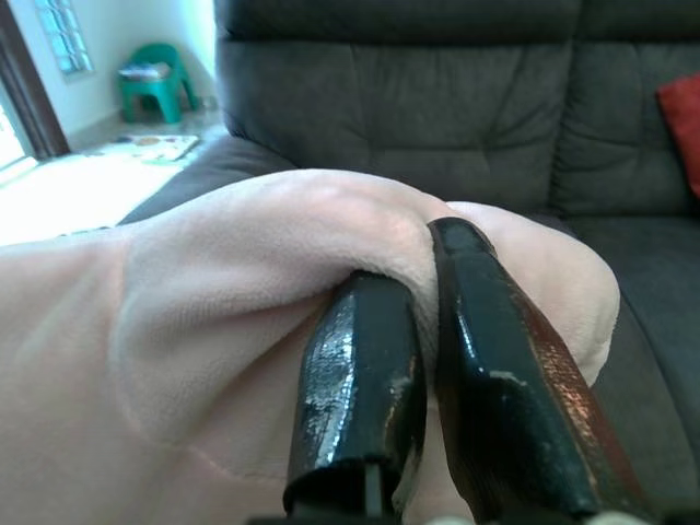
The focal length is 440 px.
Which has more distance from the camera: the spot at pixel [127, 501] or the spot at pixel [415, 112]? -> The spot at pixel [415, 112]
Tell me the distance between the camera and the spot at pixel [175, 459]. -> 0.092 metres
Please identify which of the spot at pixel [230, 198] and the spot at pixel [373, 50] is nearest the camera. -> The spot at pixel [230, 198]
Work out how far the spot at pixel [199, 223] is from the spot at pixel [175, 459]. -> 0.050 metres
How long would a straight line from the spot at pixel [127, 501] to the spot at pixel [373, 50] be? -> 0.868 metres
In this picture, how far from the camera is the spot at pixel [241, 459]? -> 0.090 metres
